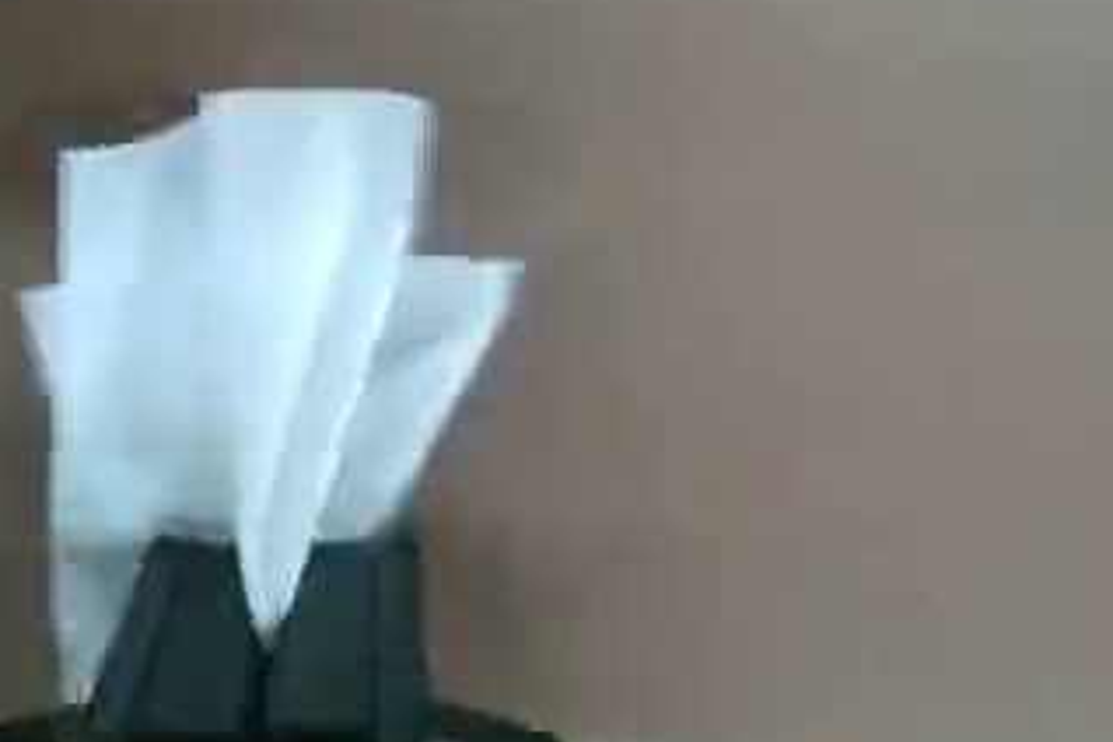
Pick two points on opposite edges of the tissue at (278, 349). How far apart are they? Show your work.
Actual span ≈ 5.0 cm
Edges: (253, 93), (301, 570)
Span in pixels = √((301 − 253)² + (570 − 93)²) = 479 px
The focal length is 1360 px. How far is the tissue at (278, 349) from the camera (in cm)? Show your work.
Depth = focal length × actual span ÷ span in pixels = 1360 × 5.0 ÷ 479 = 14.2 cm
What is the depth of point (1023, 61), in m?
0.177
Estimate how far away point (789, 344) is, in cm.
18.1
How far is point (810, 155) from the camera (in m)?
0.175
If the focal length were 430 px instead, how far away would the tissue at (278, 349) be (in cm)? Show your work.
Depth = focal length × actual span ÷ span in pixels = 430 × 5.0 ÷ 479 = 4.5 cm
